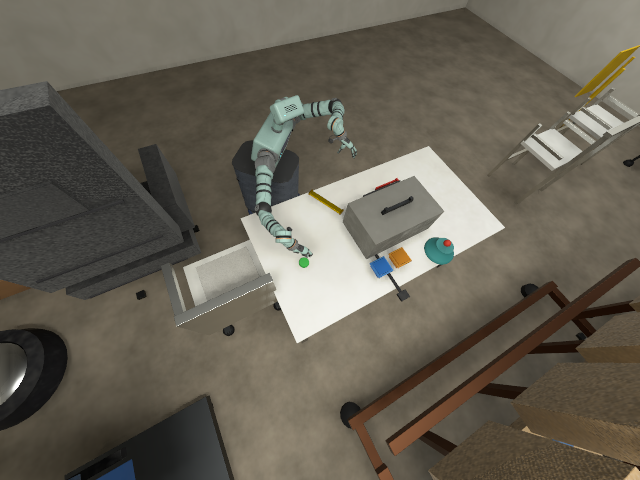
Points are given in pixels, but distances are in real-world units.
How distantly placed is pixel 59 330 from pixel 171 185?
1.566 m

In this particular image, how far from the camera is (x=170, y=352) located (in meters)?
1.928

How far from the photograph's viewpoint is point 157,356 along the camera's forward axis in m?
1.910

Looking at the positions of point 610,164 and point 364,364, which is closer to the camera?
point 364,364

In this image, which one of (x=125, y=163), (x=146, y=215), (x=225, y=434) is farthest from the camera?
(x=125, y=163)

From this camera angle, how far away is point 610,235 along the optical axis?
8.886 feet

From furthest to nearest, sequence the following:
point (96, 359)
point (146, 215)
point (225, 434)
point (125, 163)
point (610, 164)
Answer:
point (610, 164) > point (125, 163) > point (96, 359) > point (225, 434) > point (146, 215)

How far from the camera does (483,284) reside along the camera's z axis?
235.4 cm

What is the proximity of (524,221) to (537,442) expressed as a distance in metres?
2.550

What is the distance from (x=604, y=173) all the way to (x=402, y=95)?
9.042ft

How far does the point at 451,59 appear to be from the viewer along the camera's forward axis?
160.34 inches

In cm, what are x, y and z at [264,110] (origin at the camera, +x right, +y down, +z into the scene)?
(-72.6, -169.5, 322.4)

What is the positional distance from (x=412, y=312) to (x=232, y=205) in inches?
80.00

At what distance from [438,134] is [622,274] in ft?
7.804

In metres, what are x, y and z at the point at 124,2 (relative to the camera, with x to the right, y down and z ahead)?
(-2.213, -2.689, 2.789)

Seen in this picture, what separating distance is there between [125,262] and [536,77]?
600.6cm

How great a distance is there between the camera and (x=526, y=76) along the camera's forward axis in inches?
157.40

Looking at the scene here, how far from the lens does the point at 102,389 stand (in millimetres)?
1794

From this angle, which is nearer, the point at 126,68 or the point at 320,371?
the point at 320,371

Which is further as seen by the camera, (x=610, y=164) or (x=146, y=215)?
(x=610, y=164)

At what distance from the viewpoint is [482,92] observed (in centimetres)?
372.3

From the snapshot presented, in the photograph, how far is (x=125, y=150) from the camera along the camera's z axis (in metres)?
2.779

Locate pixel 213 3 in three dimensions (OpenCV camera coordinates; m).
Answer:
(-1.361, -3.021, 3.148)
